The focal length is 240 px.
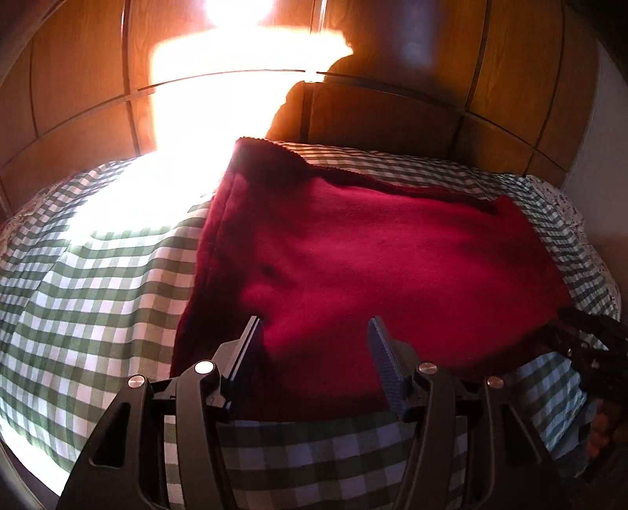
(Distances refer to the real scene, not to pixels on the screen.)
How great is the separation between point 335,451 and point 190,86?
1.906ft

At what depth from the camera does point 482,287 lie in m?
0.158

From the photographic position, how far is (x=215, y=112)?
1.310ft

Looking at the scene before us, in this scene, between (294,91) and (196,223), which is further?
(294,91)

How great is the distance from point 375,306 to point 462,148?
1.958ft

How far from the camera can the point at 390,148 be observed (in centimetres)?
49.4

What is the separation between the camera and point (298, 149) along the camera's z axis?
40.6cm

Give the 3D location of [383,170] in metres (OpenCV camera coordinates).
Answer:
(0.115, -0.149, 0.361)

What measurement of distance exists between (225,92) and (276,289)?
44.7 centimetres

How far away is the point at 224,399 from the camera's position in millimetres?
63

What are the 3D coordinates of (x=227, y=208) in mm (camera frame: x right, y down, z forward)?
(-69, -45, 188)

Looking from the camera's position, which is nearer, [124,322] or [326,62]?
[124,322]

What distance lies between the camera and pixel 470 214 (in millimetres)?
246

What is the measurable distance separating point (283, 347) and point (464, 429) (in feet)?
0.448

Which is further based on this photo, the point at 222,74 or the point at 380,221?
the point at 222,74

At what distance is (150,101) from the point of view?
0.337 m

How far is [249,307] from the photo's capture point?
141 mm

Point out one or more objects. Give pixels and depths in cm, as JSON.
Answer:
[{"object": "red fleece garment", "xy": [373, 267], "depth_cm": 16.5}]
